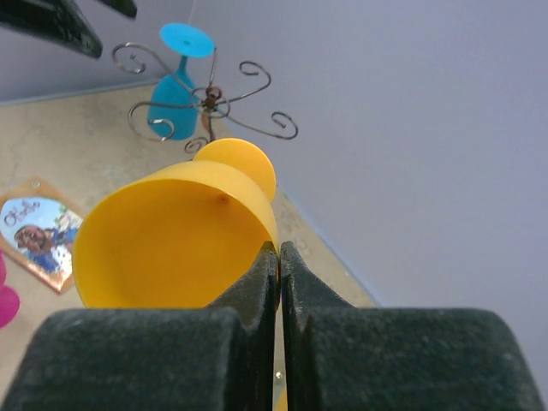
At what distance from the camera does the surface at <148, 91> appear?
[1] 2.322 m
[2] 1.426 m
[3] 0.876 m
[3] 0.876 m
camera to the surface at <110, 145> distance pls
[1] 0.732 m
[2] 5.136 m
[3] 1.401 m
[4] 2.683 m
[1] 0.732 m
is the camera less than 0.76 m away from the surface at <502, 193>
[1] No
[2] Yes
[2] Yes
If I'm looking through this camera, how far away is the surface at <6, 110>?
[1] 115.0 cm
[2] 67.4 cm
[2] 67.4 cm
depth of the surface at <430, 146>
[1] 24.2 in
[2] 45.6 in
[1] 24.2 in
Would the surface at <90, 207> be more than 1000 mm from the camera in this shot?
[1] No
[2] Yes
[1] No
